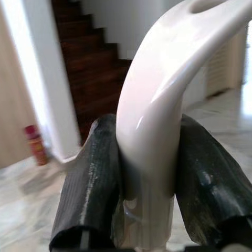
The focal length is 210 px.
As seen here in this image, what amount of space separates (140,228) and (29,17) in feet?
3.487

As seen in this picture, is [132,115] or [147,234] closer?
[132,115]

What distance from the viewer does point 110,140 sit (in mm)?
65

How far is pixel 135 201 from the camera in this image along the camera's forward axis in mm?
72

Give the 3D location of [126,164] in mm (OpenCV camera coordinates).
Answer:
(0, 12, 66)

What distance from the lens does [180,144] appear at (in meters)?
0.068

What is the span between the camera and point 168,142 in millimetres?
64

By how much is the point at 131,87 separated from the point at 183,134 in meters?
0.024

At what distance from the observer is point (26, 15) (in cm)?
89.7

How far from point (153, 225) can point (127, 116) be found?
0.047 m

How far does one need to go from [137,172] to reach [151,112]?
0.021 metres

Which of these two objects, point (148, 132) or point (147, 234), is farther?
point (147, 234)

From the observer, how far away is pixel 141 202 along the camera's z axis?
0.072m

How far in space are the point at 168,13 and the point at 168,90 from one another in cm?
3.5

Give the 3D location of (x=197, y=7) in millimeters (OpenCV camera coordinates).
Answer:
(20, -34, 61)

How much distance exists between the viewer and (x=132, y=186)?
69 mm

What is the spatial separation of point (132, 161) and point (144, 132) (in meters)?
0.011

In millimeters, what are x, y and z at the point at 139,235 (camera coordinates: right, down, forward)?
(5, 43, 83)

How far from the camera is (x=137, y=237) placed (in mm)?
84

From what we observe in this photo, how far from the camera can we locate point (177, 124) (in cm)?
6.1
